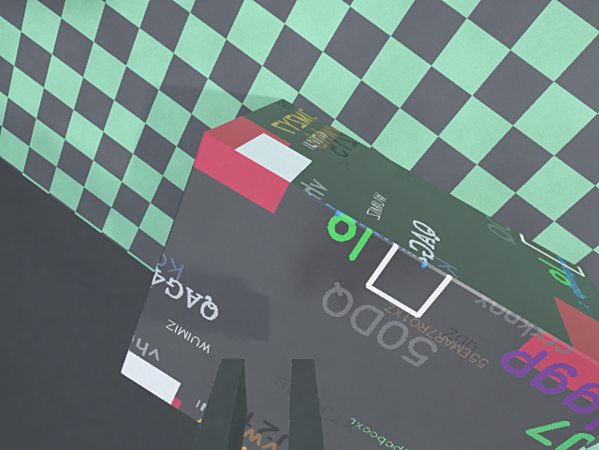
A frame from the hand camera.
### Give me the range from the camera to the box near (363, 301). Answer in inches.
5.7

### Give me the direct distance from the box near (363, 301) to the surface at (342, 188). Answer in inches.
1.5

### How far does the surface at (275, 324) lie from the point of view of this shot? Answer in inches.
6.3

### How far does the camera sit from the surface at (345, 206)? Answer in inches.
5.5

